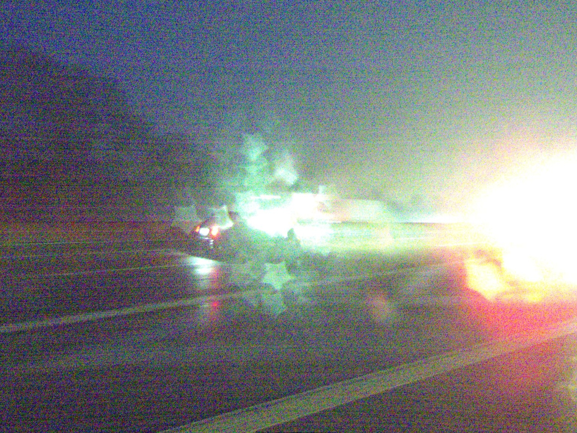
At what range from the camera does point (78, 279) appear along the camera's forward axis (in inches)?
295

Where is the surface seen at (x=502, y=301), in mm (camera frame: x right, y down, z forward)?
(3840, 1456, 6192)

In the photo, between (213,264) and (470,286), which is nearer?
(470,286)

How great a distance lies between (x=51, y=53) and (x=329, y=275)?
7.58 m

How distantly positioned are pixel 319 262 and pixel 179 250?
4.15m

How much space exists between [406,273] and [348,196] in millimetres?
36859

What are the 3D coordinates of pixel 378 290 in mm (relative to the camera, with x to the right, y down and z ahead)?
(1786, 1404, 6933)

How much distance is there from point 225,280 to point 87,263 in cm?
403

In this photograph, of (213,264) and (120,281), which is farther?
(213,264)

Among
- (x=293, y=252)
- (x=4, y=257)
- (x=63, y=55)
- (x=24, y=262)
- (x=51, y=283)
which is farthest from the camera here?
(x=293, y=252)

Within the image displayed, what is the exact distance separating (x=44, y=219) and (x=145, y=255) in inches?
282

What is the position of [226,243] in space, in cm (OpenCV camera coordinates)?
(-199, 83, 1149)

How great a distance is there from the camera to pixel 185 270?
8596mm

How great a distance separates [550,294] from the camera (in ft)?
22.1

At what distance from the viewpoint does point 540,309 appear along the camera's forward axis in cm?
573

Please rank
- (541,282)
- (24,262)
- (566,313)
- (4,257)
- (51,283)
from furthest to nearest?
(4,257), (24,262), (541,282), (51,283), (566,313)

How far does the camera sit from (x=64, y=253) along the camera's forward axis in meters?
10.7

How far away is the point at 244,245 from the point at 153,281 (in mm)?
4845

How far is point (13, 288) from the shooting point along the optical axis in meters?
6.49

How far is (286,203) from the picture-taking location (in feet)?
127

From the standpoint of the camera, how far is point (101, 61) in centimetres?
124

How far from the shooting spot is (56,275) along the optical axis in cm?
774

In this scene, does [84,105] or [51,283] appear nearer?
[84,105]
